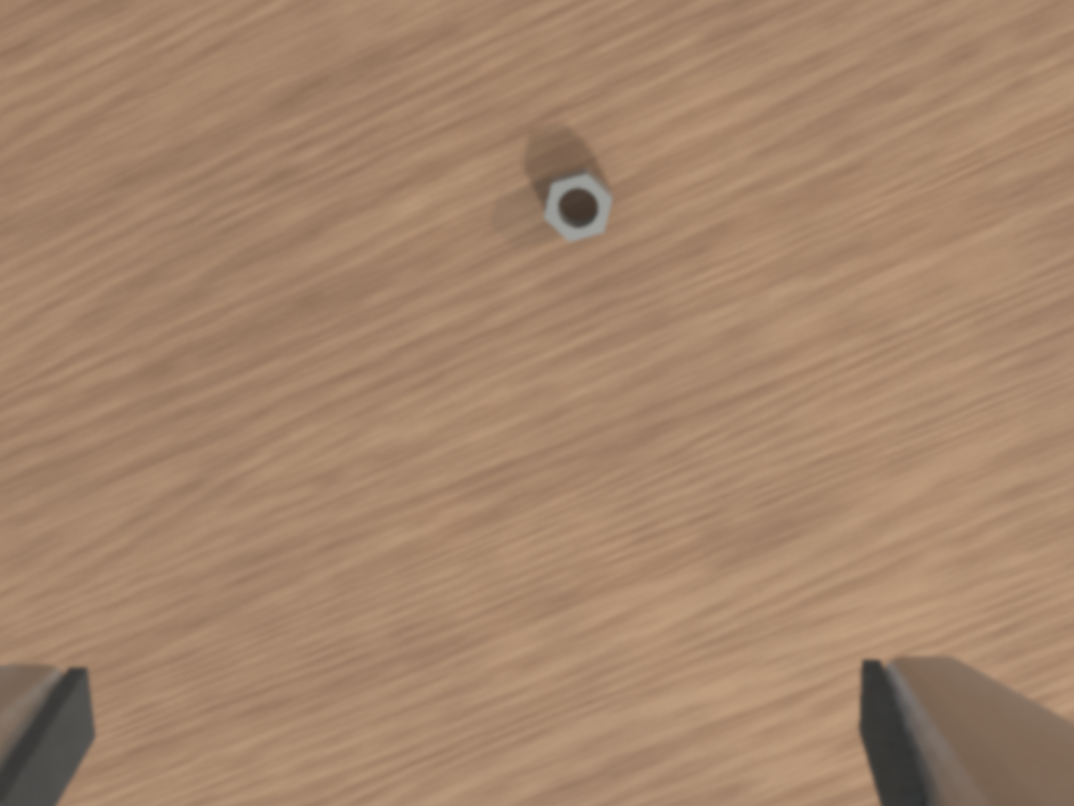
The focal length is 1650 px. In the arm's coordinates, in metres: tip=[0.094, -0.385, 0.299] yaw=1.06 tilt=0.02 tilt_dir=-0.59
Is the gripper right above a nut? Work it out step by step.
Nut: pixel (570, 225)
Where the gripper would land: (553, 174)
Offset right in the picture ≈ 0.003 m
Offset up in the picture ≈ -0.010 m
Picture right, in the arm's axes = (cos(yaw), sin(yaw)) = (cos(1.06), sin(1.06)) = (0.489, 0.872)
Picture up, in the arm's axes = (-sin(yaw), cos(yaw)) = (-0.872, 0.489)
Move = offset right * picture right + offset up * picture up = 0.003 * (0.489, 0.872) + (-0.010) * (-0.872, 0.489) = (0.010, -0.002) m
Goal = tip + move = (0.094, -0.385) + (0.010, -0.002) = (0.104, -0.387) m
Distance to move = sqrt(0.010^2 + (-0.002)^2) = 0.010 m
Lined up (within 0.02 m)? 0.010 < 0.02, so yes
